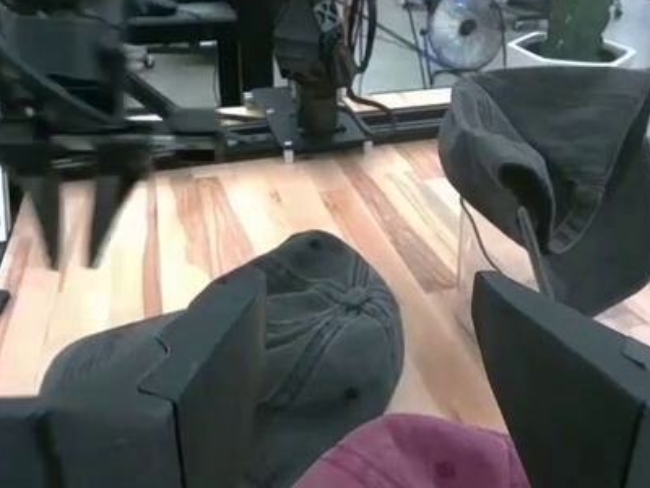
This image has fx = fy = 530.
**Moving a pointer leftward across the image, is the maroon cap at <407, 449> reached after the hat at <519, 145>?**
yes

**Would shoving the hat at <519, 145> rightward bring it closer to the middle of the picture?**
no

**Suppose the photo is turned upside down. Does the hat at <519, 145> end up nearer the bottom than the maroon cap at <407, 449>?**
yes

